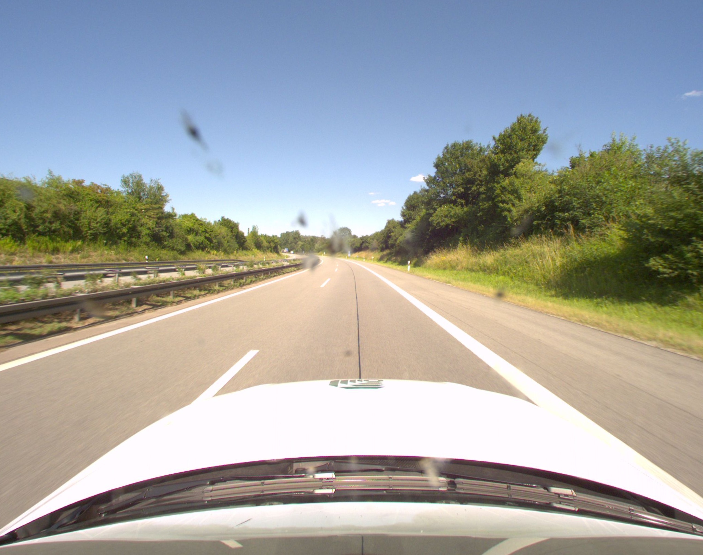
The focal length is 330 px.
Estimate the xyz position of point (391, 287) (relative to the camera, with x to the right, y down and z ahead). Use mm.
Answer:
(1875, 443, 15510)

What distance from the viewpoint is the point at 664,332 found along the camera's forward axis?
6.43m

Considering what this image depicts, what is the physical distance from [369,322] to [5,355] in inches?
256

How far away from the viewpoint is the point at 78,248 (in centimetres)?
2841

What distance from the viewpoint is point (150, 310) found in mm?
10048

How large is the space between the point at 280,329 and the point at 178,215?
5386 cm

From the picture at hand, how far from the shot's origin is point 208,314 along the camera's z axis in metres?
9.24

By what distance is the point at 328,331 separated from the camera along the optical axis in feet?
22.3

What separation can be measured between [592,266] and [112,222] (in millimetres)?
39505

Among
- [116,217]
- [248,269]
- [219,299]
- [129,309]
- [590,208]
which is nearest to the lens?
[129,309]

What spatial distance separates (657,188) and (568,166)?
14026 mm

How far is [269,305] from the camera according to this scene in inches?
419

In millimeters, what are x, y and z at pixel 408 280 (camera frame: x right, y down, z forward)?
(3403, 127, 19915)

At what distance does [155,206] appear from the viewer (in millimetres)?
40332

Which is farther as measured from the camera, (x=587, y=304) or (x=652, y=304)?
(x=587, y=304)

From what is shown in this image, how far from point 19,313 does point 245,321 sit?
405 cm

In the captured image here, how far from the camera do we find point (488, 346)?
5561mm

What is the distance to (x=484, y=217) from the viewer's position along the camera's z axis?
2813 centimetres

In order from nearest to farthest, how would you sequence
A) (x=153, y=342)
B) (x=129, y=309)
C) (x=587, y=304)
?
(x=153, y=342)
(x=129, y=309)
(x=587, y=304)

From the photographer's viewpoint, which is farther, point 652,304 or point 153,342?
point 652,304

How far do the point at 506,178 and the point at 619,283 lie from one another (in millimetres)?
15058

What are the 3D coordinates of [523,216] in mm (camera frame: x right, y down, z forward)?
(11376, -4036, 21717)
